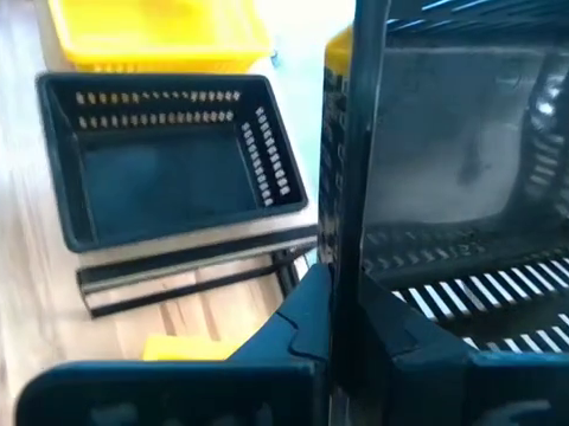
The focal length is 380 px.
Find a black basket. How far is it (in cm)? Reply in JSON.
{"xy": [173, 161], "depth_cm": 31.1}
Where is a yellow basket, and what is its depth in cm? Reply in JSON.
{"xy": [122, 36], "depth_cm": 33.7}
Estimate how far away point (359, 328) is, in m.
0.076
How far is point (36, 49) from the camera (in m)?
0.443
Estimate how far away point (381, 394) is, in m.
0.065
